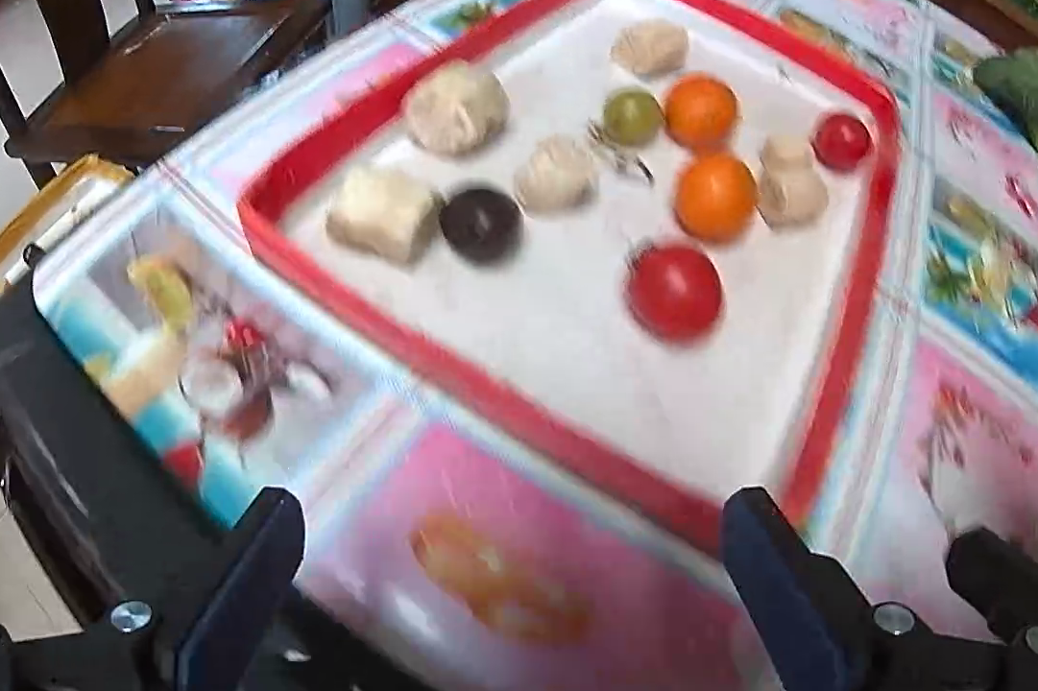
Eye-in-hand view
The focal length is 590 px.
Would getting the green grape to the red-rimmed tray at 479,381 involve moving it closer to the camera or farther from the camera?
Closer.
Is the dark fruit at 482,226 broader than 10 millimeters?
Yes.
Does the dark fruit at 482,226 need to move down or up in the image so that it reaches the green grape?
Up.
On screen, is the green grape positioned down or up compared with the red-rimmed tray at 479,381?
Up.
